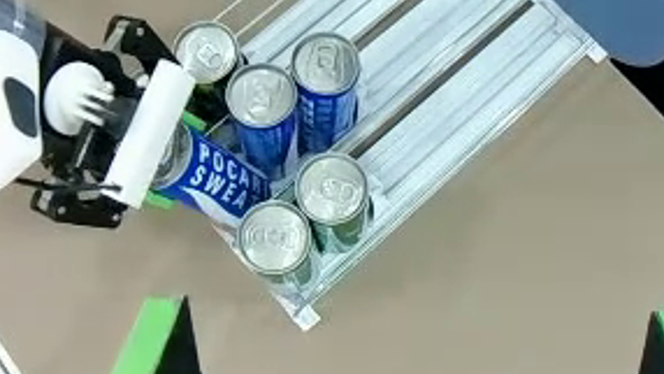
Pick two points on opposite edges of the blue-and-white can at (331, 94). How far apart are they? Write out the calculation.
True span ≈ 4.3 cm
Endpoints: (298, 94), (356, 94)
Span in pixels = 356 − 298 = 58 px
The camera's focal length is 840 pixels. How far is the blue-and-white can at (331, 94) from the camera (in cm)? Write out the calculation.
Distance from the camera = focal length × true span / span in pixels = 840 × 4.3 / 58 = 62.3 cm
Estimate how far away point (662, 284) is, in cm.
70.6
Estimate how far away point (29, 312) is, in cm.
67.6
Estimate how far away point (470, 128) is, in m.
0.743
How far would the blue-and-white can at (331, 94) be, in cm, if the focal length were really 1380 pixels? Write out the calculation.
Distance from the camera = focal length × true span / span in pixels = 1380 × 4.3 / 58 = 102.3 cm
